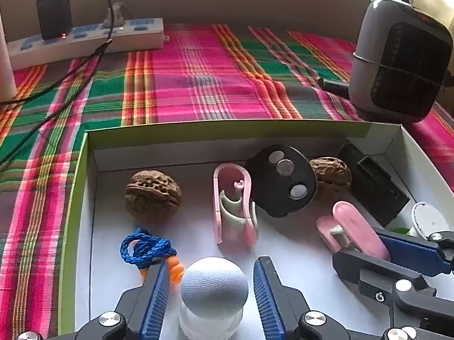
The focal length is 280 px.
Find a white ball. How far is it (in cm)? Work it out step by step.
Position in the image: (214, 287)
Edges: (180, 288), (248, 288)
Span in the image = 248 - 180 = 68 px
True span ≈ 2.5 cm
Distance = focal length × true span / span in the image = 280 × 2.5 / 68 = 10.3 cm
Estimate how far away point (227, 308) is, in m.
0.097
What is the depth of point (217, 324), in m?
0.102
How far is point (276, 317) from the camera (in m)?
0.080
